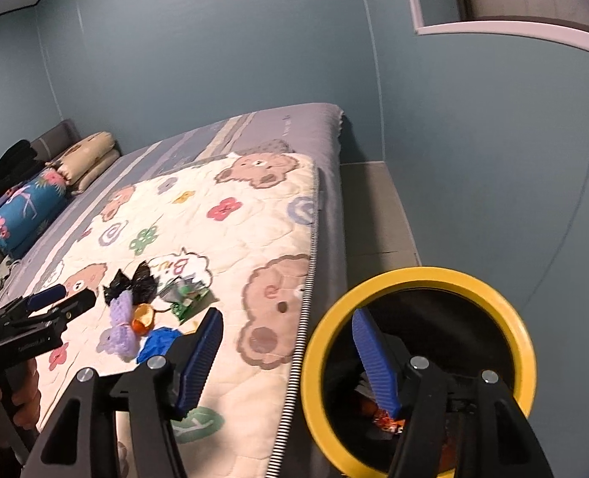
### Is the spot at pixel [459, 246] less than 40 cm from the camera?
no

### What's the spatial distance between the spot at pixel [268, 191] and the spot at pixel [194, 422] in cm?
47.8

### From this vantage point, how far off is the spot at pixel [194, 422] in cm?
23.3

